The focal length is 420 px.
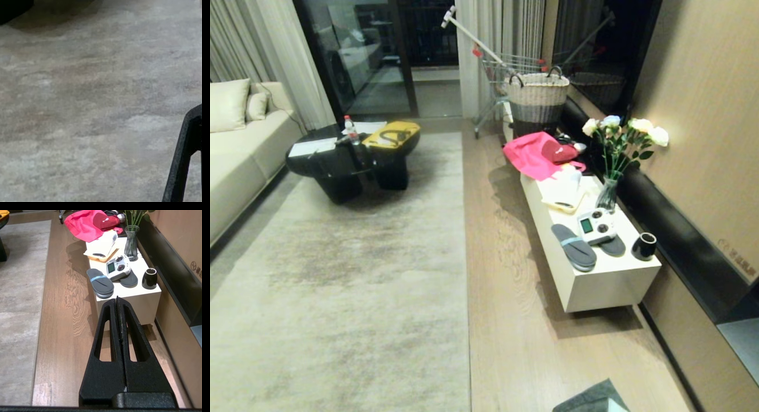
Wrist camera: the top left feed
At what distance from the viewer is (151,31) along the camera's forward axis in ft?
6.249

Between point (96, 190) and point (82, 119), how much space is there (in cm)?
33.4

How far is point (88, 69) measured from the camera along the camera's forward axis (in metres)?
1.790

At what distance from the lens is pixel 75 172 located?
141.4cm

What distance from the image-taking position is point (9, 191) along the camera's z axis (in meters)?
1.414

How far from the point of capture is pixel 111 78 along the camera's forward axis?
1723mm

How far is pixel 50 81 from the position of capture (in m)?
1.779

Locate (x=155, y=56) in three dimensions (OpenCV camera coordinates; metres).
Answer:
(0.236, -0.184, 1.773)

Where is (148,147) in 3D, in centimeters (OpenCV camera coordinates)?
(16.8, 16.3, 142.5)

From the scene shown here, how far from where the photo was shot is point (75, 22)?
2056mm

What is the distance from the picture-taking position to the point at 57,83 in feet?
5.767

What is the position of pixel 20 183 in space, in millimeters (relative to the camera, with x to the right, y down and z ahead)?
(-260, 279, 1430)

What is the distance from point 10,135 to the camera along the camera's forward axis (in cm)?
159.8
